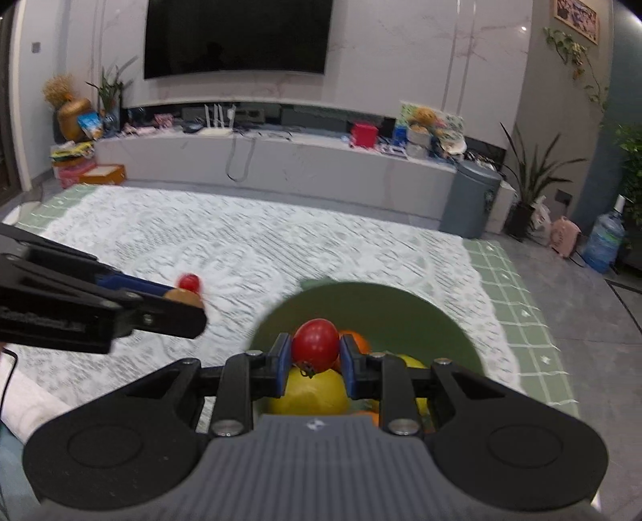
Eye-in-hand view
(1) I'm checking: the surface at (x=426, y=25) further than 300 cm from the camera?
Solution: no
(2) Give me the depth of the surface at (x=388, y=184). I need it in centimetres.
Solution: Looks like 157 cm.
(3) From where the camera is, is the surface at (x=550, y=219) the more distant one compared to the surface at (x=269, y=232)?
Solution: yes
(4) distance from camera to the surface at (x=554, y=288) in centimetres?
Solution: The camera is 123 cm from the surface at (x=554, y=288).
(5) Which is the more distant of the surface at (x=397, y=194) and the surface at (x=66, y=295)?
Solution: The surface at (x=397, y=194) sits farther back.
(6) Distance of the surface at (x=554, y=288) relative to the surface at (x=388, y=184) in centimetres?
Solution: I'd say 110 cm.
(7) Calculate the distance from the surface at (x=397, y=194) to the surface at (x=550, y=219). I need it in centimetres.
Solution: Best guess: 112 cm.
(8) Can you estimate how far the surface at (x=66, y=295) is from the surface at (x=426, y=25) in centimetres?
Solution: Straight line: 193 cm.
